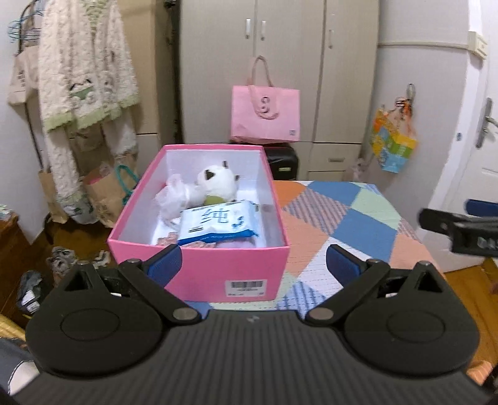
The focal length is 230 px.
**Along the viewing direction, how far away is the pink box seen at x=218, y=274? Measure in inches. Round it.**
10 in

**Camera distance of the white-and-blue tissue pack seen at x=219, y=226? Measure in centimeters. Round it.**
33 cm

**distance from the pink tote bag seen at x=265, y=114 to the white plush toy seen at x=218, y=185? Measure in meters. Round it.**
0.68 m

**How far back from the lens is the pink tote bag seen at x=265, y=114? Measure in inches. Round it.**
40 in

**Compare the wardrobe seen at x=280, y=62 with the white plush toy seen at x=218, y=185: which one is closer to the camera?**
The white plush toy

